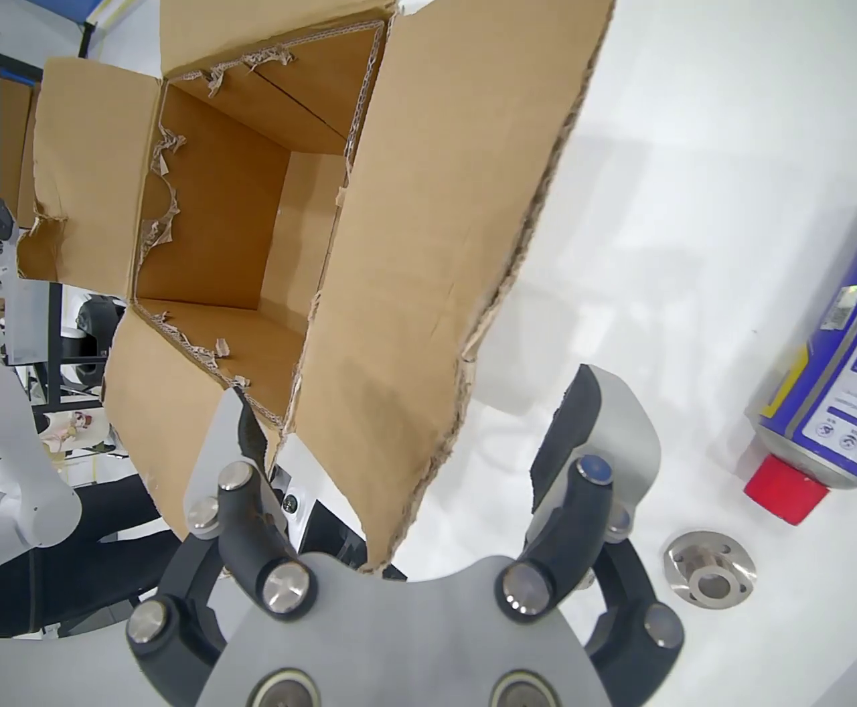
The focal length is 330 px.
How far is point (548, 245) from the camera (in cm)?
27.1
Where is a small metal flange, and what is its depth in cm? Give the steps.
Position in the image: (710, 570)
Edges: (665, 570), (755, 570)
Span in the image = 755 - 665 = 90 px
Real span ≈ 5.5 cm
Depth = focal length * real span / span in the image = 330 * 5.5 / 90 = 20.2 cm
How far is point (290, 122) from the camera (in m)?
0.317
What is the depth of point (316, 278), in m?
0.410
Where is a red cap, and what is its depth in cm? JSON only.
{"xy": [768, 485], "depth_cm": 17.3}
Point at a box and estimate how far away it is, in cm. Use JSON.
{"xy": [304, 205], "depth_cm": 41.8}
